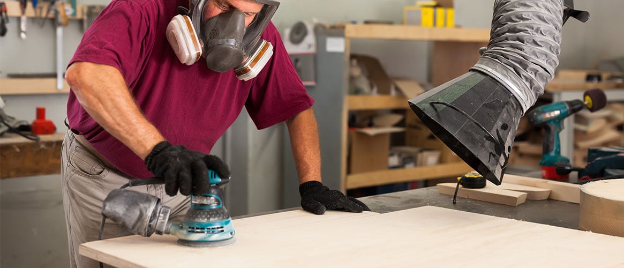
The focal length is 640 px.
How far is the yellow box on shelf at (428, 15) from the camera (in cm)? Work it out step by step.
Opposite edges: (427, 6), (427, 27)
Real size: about 14.0 cm
Size in the image = 27 - 6 = 21 px
Distance from the camera = focal length * real size / size in the image = 640 * 14.0 / 21 = 426.7 cm
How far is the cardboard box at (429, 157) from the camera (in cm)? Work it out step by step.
Opposite edges: (416, 157), (440, 157)
Real size: about 17.6 cm
Size in the image = 440 - 416 = 24 px
Distance from the camera = focal length * real size / size in the image = 640 * 17.6 / 24 = 469.3 cm
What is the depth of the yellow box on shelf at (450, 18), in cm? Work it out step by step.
Opposite edges: (450, 7), (450, 27)
Real size: about 13.9 cm
Size in the image = 27 - 7 = 20 px
Distance from the camera = focal length * real size / size in the image = 640 * 13.9 / 20 = 444.8 cm
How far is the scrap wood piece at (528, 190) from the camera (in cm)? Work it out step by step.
Opposite edges: (497, 186), (549, 195)
Real size: about 17.8 cm
Size in the image = sqrt((549 - 497)^2 + (195 - 186)^2) = 53 px
Distance from the camera = focal length * real size / size in the image = 640 * 17.8 / 53 = 214.9 cm
